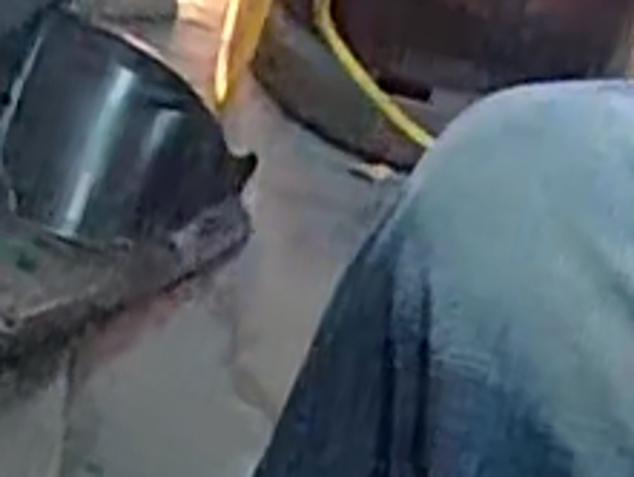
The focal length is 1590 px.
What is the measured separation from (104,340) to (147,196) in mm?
116

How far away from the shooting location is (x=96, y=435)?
3.162 ft

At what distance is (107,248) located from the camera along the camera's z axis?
1.03 metres

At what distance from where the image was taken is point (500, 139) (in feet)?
1.37

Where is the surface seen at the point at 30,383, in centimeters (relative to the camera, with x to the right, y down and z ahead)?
(-17.2, 8.7, 95.1)

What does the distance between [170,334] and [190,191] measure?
0.11 m

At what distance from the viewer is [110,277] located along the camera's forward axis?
102.5cm

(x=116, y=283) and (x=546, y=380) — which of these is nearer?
(x=546, y=380)

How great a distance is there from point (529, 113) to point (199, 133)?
676 millimetres

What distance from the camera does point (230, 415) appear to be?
1023 mm

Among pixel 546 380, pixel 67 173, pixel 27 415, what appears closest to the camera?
pixel 546 380

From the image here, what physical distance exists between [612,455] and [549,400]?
2.0 centimetres

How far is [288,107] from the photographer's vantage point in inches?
46.80

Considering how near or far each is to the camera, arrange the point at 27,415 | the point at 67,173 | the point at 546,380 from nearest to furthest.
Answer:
the point at 546,380 → the point at 27,415 → the point at 67,173

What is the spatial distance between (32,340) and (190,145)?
0.20m

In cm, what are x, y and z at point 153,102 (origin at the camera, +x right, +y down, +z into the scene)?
(-11.2, -9.3, 108.3)

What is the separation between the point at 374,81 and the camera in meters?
1.07

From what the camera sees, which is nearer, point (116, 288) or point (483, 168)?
point (483, 168)

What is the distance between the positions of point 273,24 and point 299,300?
0.669ft

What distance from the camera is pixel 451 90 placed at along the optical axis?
44.46 inches

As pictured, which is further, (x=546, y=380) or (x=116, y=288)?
(x=116, y=288)

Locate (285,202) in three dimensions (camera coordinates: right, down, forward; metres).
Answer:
(-0.024, -0.027, 1.197)

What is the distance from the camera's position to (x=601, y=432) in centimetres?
40.3
